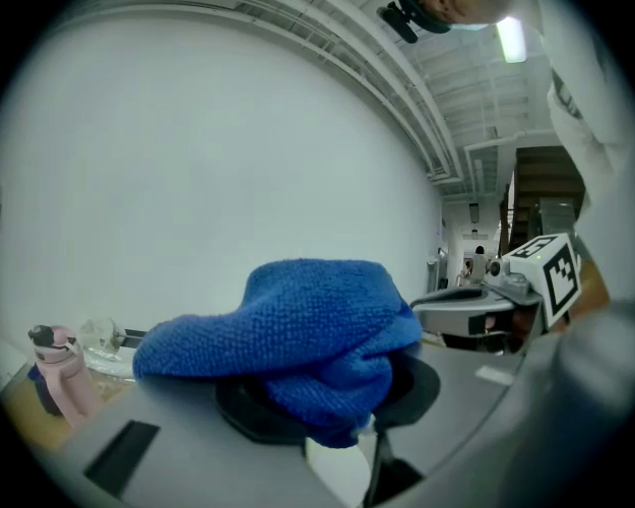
<question>Give me the depth of the point at (459, 267). I need it in m. Answer in JSON.</question>
<answer>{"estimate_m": 2.78}</answer>
<question>What depth does the camera see the point at (400, 251) at in m? Answer in JSON.</question>
<answer>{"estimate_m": 1.41}</answer>
<question>Can you tell me which is farther away, the point at (371, 150) or the point at (267, 125)? Answer in JSON.</question>
<answer>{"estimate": "point at (371, 150)"}</answer>
<question>Relative to the camera, is the point at (435, 200) nearer than the point at (389, 245)? Answer in JSON.</question>
<answer>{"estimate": false}</answer>
<question>From the camera, how far is the point at (393, 238) in m? Answer in JSON.</question>
<answer>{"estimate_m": 1.31}</answer>
<question>Taking depth into account, what's the distance between the point at (267, 125) and the point at (389, 245) in m? Answer in JSON.</question>
<answer>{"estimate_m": 1.23}</answer>
<question>Please compute the straight-line distance between the point at (435, 200) and the point at (400, 251). I need it in m. Answer in JSON.</question>
<answer>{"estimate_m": 1.68}</answer>
<question>Between the point at (459, 267) and the point at (393, 238), how far is it in m? Answer in JSON.</question>
<answer>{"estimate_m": 3.02}</answer>
